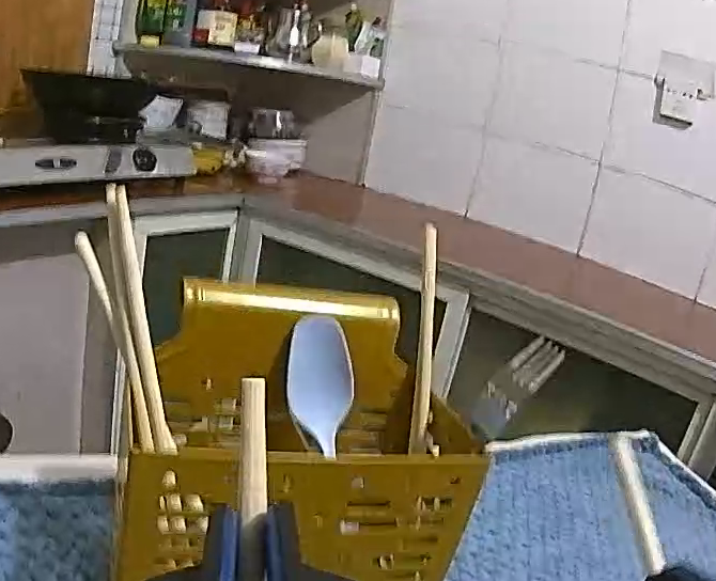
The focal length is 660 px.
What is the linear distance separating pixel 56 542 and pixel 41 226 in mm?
896

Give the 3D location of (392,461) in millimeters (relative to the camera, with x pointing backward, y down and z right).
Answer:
(-256, 67, 15)

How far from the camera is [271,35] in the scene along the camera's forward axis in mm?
1712

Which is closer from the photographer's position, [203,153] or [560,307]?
[560,307]

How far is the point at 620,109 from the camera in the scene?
1.540 meters

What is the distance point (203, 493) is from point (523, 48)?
1.666 meters

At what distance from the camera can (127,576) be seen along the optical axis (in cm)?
23.5

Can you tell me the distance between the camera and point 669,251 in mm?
1528

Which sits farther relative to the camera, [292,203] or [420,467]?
[292,203]

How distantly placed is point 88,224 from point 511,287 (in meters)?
0.783

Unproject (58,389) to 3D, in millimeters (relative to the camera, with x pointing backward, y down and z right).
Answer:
(-1238, 195, -607)

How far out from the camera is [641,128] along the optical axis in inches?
59.84

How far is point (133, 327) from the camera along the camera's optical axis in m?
0.260

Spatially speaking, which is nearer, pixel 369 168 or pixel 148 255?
pixel 148 255

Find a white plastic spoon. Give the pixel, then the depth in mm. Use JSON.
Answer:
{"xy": [320, 376], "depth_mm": 308}

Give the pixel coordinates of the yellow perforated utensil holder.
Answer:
(312, 523)

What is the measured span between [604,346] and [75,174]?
3.217ft

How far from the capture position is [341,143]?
1.962 meters

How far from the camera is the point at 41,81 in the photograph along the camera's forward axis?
1207 millimetres
